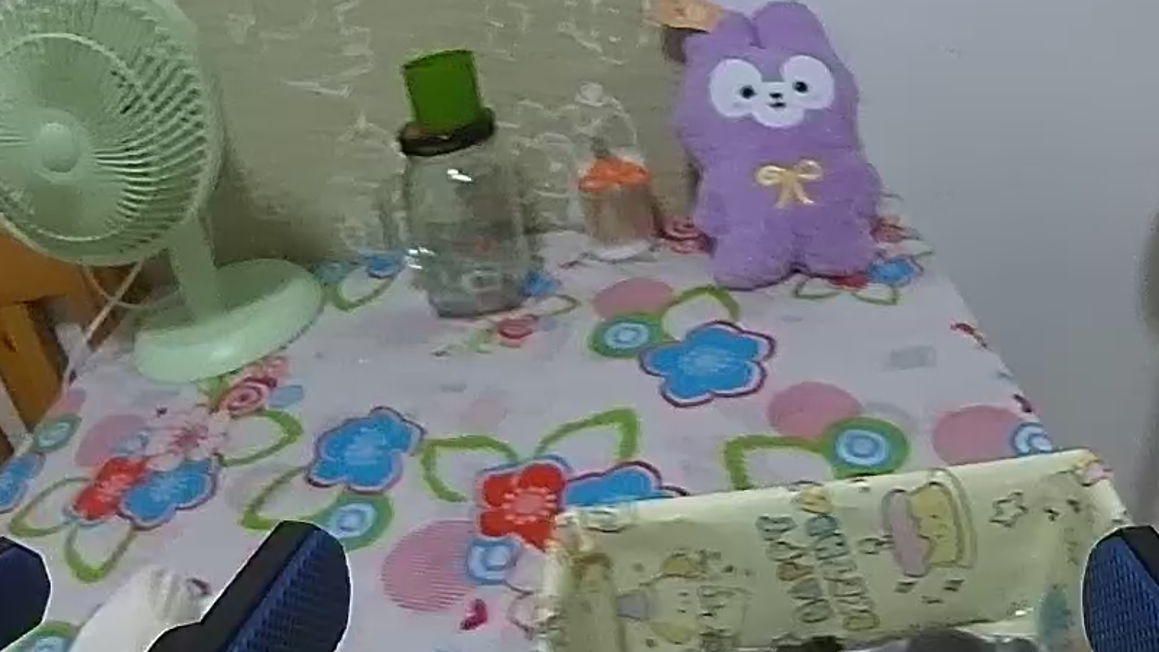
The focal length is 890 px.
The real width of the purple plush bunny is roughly 11.9 cm.
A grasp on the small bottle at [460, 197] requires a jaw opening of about 8.1 cm.
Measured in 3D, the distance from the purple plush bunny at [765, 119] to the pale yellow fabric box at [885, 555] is 38.2 cm.
